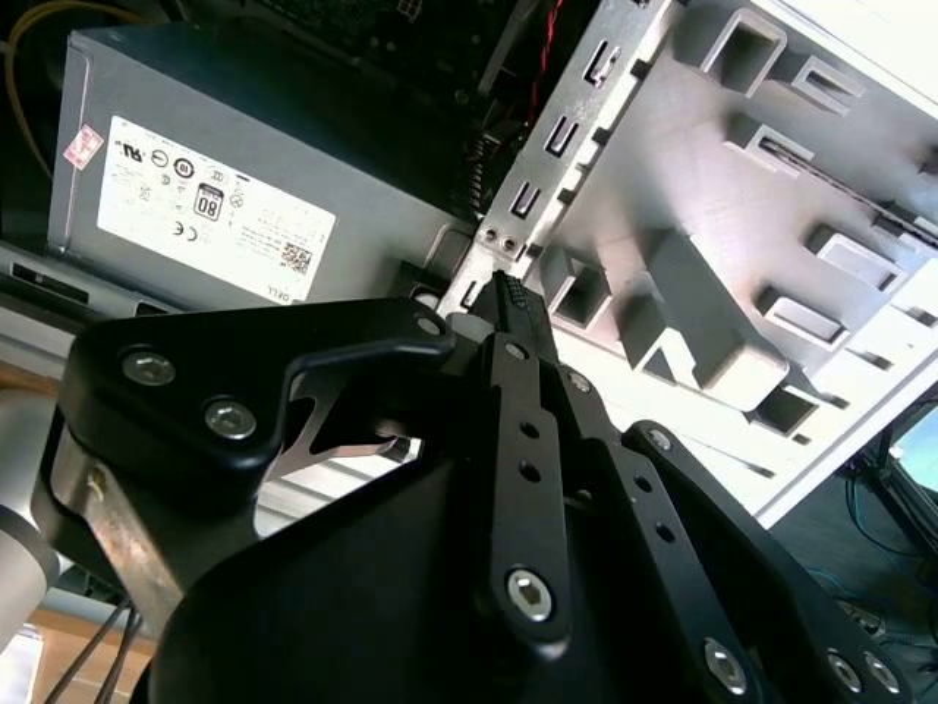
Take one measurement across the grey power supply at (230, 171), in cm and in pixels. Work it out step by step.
Actual size ~ 13.3 cm
Edge pixels: (58, 153), (450, 195)
Apparent size = sqrt((450 - 58)**2 + (195 - 153)**2) = 394 px
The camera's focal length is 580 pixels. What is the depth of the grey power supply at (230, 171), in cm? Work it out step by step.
Depth = focal length * actual size / apparent size = 580 * 13.3 / 394 = 19.6 cm
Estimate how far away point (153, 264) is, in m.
0.214
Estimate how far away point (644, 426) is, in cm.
12.1
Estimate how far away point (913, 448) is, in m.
1.325
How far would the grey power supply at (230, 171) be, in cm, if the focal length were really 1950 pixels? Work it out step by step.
Depth = focal length * actual size / apparent size = 1950 * 13.3 / 394 = 65.8 cm
